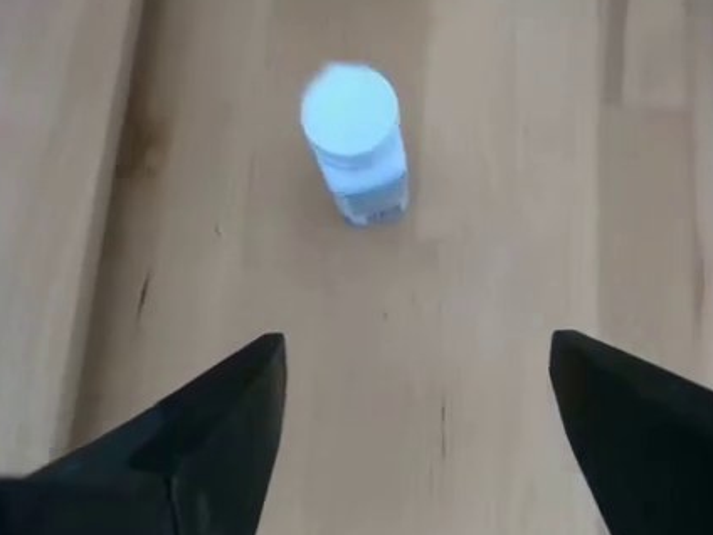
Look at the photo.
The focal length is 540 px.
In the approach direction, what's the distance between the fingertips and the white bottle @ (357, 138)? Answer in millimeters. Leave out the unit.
115
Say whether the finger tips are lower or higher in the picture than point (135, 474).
higher
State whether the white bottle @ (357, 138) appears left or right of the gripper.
left
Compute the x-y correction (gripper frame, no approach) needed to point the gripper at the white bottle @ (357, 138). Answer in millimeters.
left: 16; up: 26
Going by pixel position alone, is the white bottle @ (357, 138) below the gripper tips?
no
